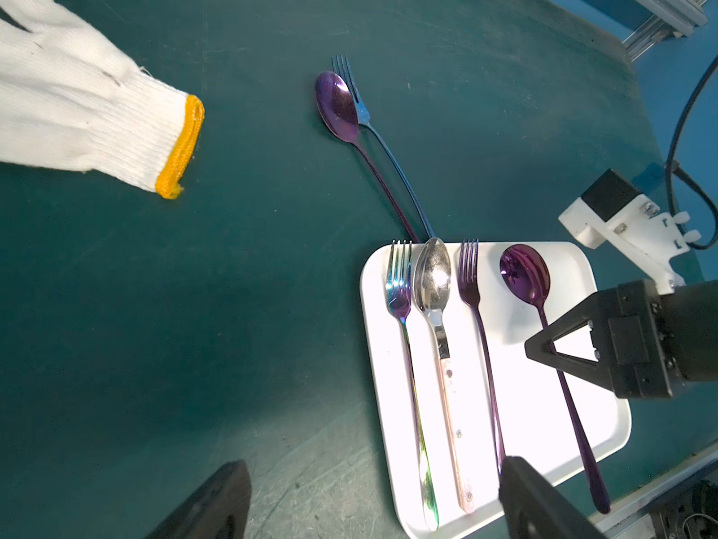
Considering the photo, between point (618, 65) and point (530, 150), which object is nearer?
point (530, 150)

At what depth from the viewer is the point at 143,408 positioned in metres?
0.182

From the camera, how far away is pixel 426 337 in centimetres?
25.4

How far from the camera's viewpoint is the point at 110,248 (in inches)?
7.75

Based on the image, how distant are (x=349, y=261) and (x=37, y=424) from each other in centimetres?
20.0

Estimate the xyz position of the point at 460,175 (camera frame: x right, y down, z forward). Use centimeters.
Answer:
(11.1, -9.4, 32.2)

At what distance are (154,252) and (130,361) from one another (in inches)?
2.53

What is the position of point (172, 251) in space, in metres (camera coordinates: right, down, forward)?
(-0.122, -0.011, 0.208)

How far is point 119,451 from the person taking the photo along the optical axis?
0.173 m

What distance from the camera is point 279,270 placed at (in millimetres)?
229

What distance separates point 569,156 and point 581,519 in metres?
0.471

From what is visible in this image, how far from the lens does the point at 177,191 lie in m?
0.213

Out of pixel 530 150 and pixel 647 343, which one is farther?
pixel 530 150

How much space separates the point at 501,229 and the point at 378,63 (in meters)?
0.210

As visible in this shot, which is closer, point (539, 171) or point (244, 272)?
point (244, 272)

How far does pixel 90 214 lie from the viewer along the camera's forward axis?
7.79 inches

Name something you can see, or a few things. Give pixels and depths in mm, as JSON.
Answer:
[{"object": "purple fork", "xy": [477, 298], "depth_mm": 281}, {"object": "purple spoon", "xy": [525, 276], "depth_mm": 281}, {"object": "silver spoon", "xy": [435, 284], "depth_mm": 250}, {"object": "rainbow fork", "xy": [405, 336], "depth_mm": 244}]

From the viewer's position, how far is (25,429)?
0.537ft
